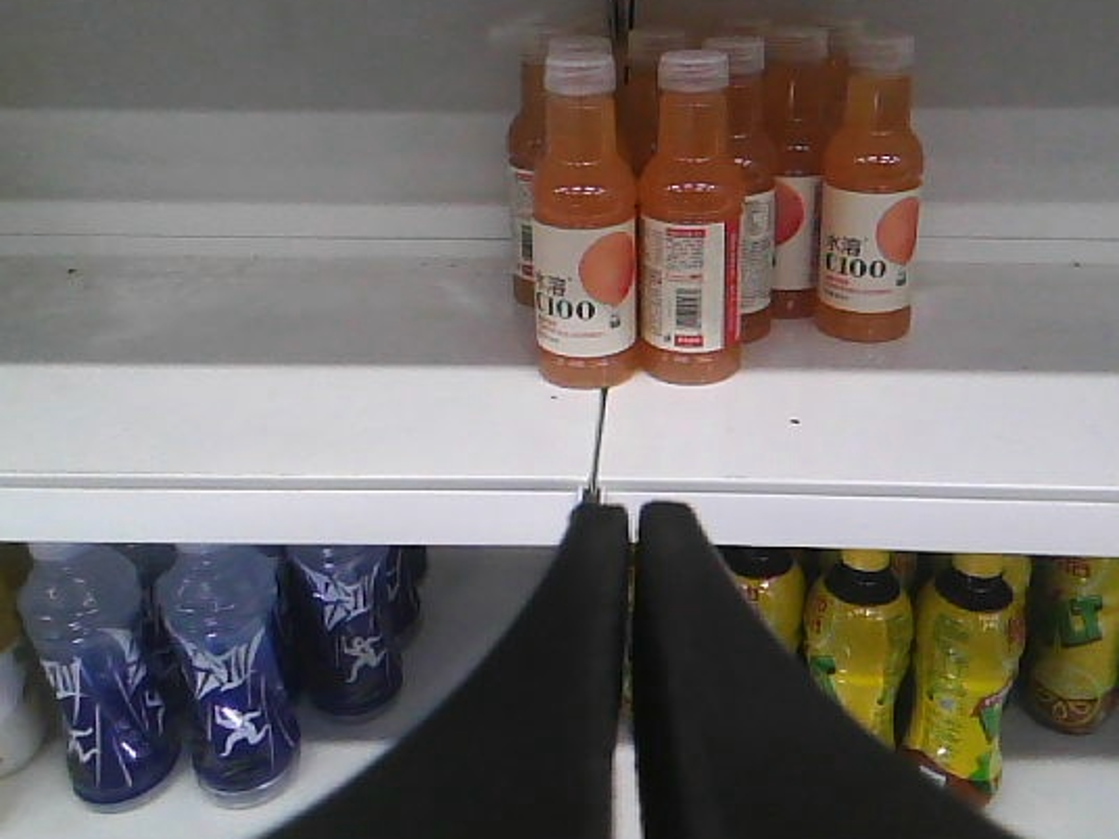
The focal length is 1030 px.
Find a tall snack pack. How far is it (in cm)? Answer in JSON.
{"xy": [859, 612], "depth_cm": 64.9}
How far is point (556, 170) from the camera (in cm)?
60.0
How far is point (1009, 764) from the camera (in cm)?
74.2
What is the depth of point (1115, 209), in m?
0.823
